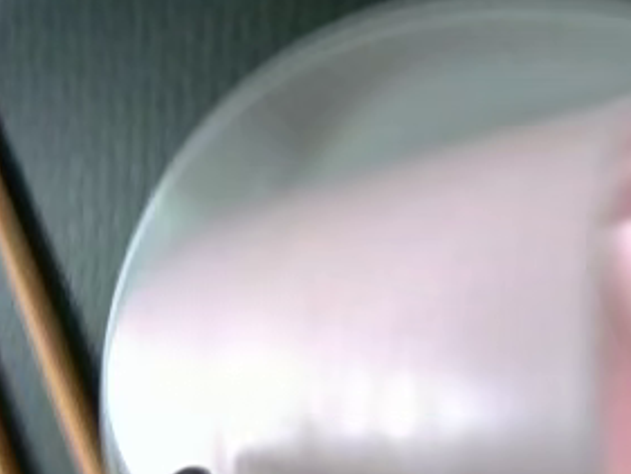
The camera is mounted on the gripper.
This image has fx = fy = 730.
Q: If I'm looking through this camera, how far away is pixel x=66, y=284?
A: 20.5 cm.
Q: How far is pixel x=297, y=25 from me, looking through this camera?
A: 16.0 cm.
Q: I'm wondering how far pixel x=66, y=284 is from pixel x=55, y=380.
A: 2.6 cm.
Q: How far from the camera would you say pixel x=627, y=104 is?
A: 12.2 cm.
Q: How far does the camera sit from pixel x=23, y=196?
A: 20.6 cm.
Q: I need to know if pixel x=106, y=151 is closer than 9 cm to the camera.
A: No.
